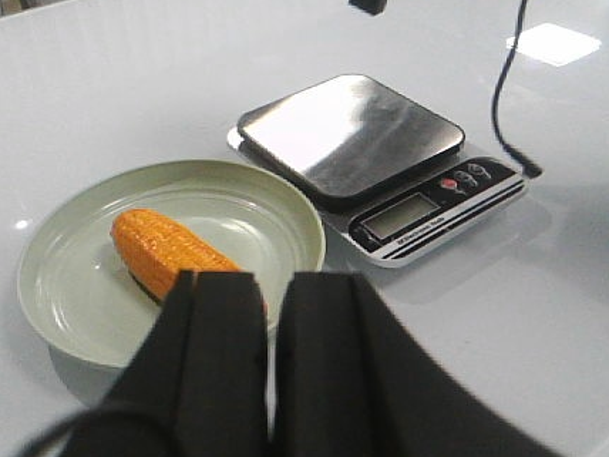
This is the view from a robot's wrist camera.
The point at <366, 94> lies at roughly 57.9 centimeters from the camera.
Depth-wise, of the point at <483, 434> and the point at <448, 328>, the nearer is the point at <483, 434>.
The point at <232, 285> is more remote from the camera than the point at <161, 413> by 2.9 centimeters.
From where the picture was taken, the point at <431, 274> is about 47.0 centimeters away.
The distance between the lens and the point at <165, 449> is 7.2 centimeters.
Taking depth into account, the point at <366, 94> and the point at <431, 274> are 18.1 centimeters apart.
